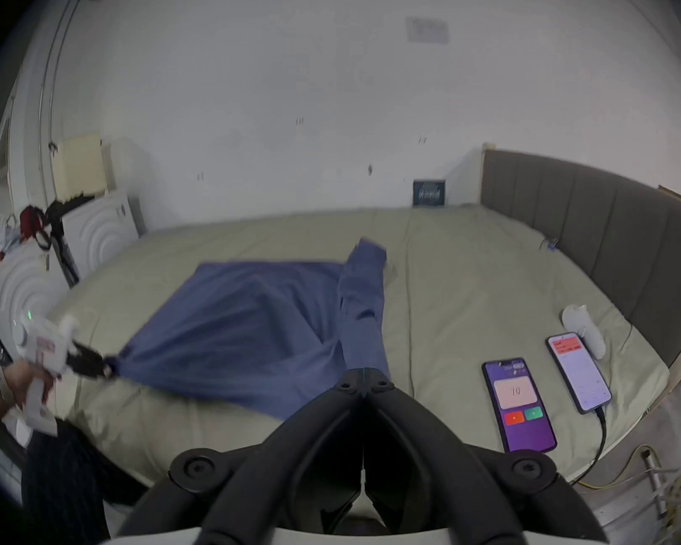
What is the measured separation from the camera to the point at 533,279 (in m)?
0.45

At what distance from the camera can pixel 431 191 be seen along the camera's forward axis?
45.81 inches

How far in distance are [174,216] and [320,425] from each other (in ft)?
5.70

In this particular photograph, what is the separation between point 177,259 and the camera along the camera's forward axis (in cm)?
77.2

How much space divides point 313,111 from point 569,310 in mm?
1273

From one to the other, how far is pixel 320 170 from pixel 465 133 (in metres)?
0.79

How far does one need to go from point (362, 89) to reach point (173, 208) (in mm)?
1345

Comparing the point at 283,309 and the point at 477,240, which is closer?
the point at 283,309

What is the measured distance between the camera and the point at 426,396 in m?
0.29

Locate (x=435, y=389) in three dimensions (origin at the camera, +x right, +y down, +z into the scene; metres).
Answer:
(0.132, 0.168, 0.295)

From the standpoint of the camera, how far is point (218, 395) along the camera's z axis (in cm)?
29.9

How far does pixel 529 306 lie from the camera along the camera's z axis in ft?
1.26

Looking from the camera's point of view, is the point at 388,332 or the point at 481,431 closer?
the point at 481,431

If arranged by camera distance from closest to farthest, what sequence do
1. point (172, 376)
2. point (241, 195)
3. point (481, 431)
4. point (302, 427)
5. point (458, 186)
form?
1. point (302, 427)
2. point (481, 431)
3. point (172, 376)
4. point (458, 186)
5. point (241, 195)

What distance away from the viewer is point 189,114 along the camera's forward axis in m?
1.02

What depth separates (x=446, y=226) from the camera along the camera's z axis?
0.79 m

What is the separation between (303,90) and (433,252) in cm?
102.0

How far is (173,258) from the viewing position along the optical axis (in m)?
0.78

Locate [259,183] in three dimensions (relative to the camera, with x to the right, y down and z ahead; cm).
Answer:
(-45.1, -48.5, 121.2)

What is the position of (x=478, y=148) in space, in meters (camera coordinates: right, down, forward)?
(0.721, -0.667, 1.013)

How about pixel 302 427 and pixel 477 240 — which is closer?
pixel 302 427

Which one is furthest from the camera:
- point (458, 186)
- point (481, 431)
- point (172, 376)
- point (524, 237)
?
point (458, 186)

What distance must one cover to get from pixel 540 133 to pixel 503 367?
1.44 meters
